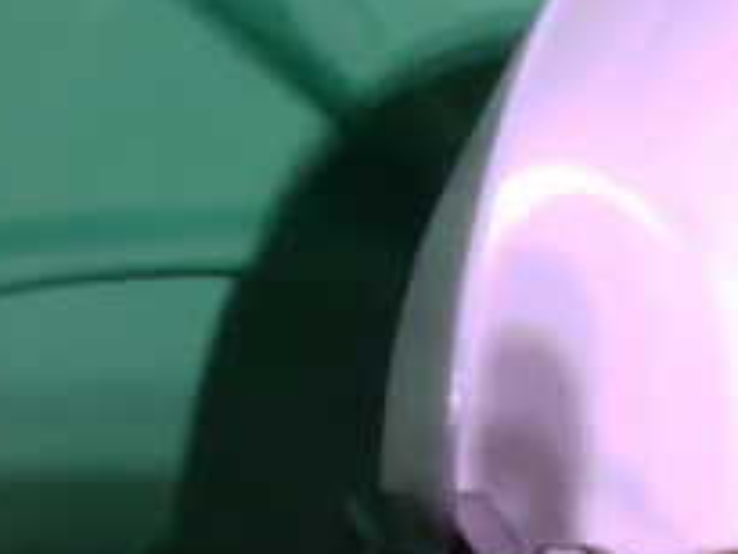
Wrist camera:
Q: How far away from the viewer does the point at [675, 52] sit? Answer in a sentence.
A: The estimated depth of the point at [675, 52] from the camera is 25.5 cm.
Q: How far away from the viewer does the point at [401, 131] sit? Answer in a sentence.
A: The estimated depth of the point at [401, 131] from the camera is 37.7 cm.
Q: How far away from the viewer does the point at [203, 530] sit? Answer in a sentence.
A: The estimated depth of the point at [203, 530] from the camera is 37.4 cm.
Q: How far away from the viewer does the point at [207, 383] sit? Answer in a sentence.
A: The estimated depth of the point at [207, 383] from the camera is 37.3 cm.
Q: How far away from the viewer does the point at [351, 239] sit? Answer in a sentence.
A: The estimated depth of the point at [351, 239] from the camera is 37.9 cm.
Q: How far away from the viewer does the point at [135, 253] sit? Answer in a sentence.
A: The estimated depth of the point at [135, 253] from the camera is 36.8 cm.
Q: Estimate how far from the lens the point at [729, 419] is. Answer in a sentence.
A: From the lens, the point at [729, 419] is about 27.3 cm away.
